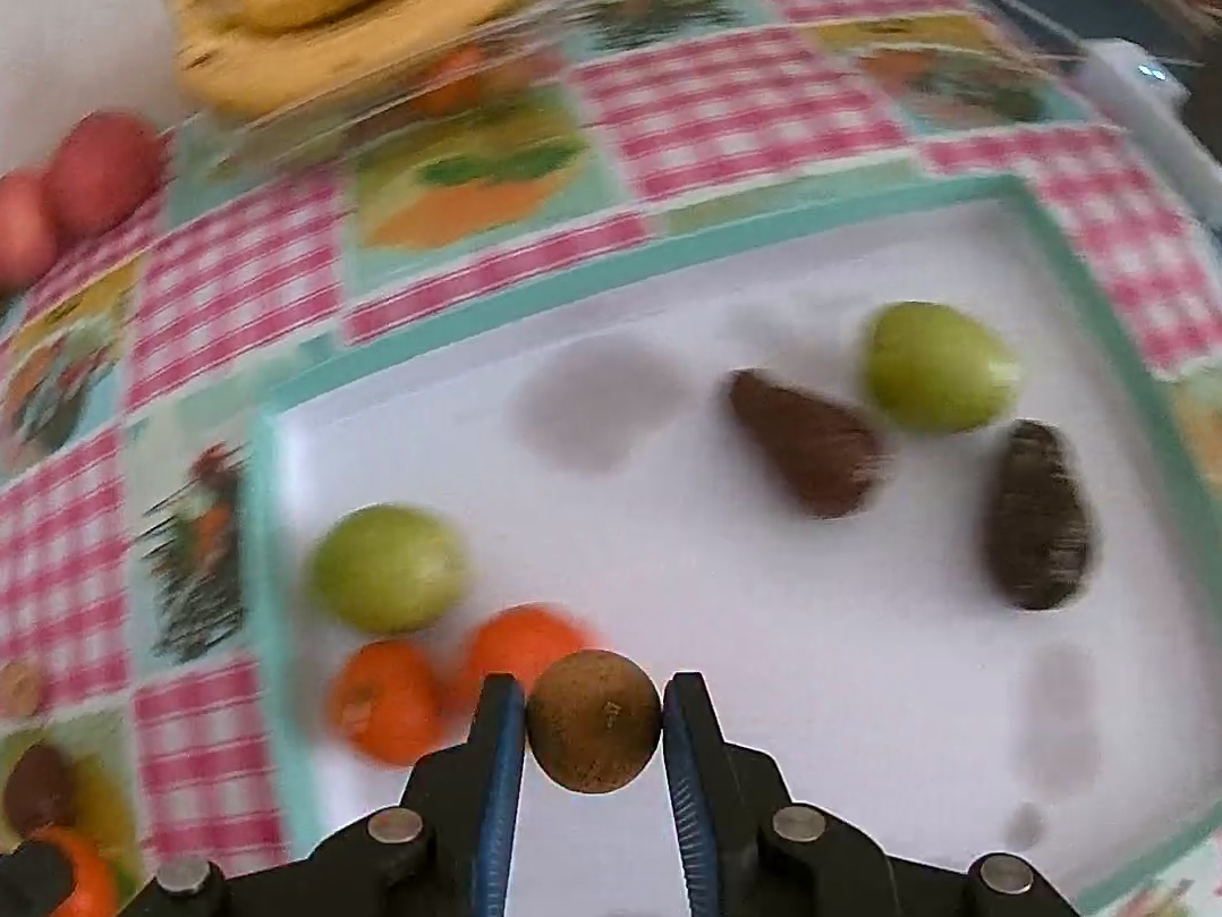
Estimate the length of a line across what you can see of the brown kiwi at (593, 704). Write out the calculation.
Real size ≈ 2.6 cm
Opposite edges: (593, 650), (593, 794)
Size in pixels = 794 - 650 = 144 px
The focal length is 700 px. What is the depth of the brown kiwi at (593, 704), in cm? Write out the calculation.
Distance = focal length * real size / size in pixels = 700 * 2.6 / 144 = 12.6 cm
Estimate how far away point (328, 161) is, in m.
0.30
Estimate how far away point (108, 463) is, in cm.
26.6
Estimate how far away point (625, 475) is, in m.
0.22
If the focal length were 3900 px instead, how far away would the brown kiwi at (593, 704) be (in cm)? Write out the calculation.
Distance = focal length * real size / size in pixels = 3900 * 2.6 / 144 = 70.4 cm
